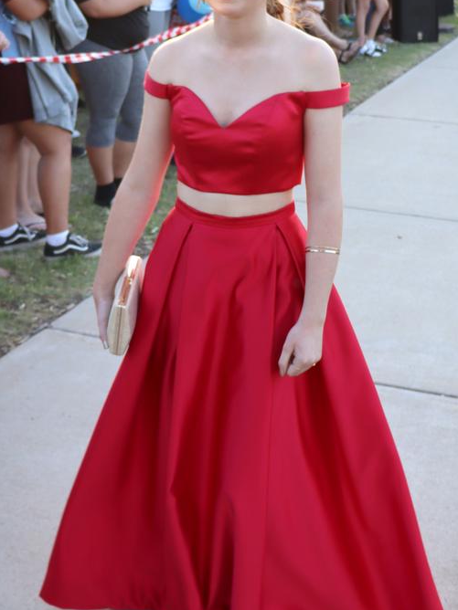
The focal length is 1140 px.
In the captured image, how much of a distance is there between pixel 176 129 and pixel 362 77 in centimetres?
857

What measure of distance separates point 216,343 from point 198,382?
4.3 inches

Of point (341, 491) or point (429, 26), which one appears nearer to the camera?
point (341, 491)

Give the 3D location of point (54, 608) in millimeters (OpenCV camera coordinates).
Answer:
(-514, 895, 3366)

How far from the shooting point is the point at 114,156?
7.37 metres

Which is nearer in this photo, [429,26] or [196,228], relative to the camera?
[196,228]

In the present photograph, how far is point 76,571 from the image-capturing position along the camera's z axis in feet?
10.6

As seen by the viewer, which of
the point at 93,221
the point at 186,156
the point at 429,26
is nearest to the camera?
the point at 186,156

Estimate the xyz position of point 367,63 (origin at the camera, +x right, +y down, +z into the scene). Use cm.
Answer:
(144, -252, 1184)

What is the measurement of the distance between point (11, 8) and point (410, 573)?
3.81m

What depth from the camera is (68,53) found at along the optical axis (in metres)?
6.31

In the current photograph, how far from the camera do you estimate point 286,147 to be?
2.81 meters

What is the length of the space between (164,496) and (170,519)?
0.08 metres

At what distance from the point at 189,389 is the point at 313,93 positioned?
32.1 inches

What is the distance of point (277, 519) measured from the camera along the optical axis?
9.67 feet

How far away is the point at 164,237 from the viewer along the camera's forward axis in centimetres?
306

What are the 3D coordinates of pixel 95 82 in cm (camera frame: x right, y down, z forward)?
(-79, -132, 671)

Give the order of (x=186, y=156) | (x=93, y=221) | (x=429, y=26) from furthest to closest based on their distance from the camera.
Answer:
(x=429, y=26) → (x=93, y=221) → (x=186, y=156)

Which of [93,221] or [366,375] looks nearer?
[366,375]

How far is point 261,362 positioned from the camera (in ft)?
9.52

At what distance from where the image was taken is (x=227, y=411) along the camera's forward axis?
2.97 meters

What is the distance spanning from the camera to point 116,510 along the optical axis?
3.19m

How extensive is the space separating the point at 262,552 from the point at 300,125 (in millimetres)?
1088
